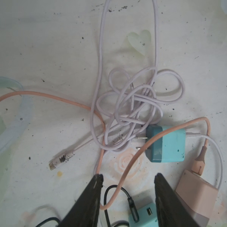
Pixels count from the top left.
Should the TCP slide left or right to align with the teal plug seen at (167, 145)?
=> right
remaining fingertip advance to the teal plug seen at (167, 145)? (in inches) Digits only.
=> 2.3
